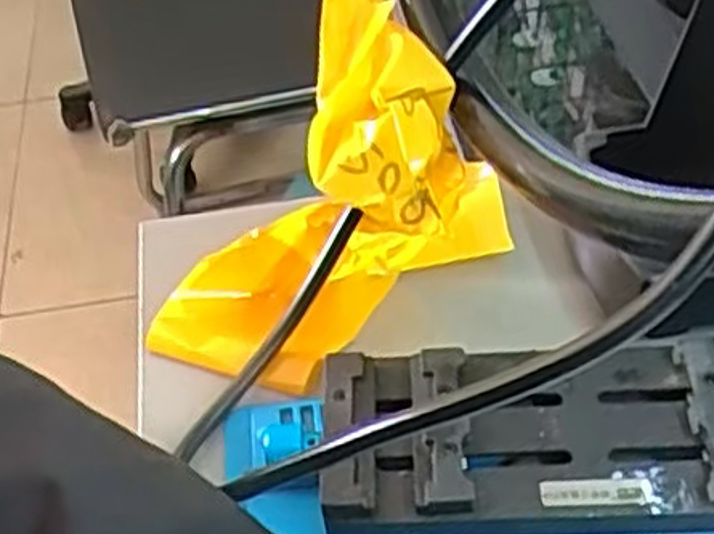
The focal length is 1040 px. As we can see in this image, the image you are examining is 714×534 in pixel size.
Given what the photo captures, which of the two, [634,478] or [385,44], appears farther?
[385,44]

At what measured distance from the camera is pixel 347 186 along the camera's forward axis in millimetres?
310

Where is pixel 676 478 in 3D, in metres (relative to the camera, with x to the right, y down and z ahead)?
(0.088, 0.059, 0.285)

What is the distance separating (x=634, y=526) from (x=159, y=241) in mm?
222

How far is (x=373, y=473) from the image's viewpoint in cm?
28.9

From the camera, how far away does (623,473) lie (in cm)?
28.7

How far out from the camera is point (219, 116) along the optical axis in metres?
1.139

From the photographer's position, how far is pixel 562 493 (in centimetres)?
28.6

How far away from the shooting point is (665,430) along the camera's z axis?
0.980 ft

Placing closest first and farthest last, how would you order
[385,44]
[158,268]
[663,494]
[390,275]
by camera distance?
[663,494]
[385,44]
[390,275]
[158,268]

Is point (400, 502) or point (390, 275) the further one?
point (390, 275)

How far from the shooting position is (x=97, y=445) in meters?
0.253

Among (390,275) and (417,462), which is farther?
(390,275)

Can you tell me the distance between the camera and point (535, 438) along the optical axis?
30.0 centimetres

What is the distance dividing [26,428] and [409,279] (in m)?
0.169

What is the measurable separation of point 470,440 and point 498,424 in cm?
1.1

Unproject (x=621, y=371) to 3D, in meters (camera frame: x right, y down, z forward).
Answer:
(0.079, 0.032, 0.312)

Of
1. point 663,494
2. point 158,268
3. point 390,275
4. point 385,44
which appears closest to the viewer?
point 663,494

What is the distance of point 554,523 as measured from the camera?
28.3cm

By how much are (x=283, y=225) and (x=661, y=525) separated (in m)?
0.154

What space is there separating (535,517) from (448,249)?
0.123 meters

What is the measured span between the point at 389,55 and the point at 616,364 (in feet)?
0.377

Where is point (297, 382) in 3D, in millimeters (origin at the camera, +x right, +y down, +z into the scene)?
(-20, 38, 341)
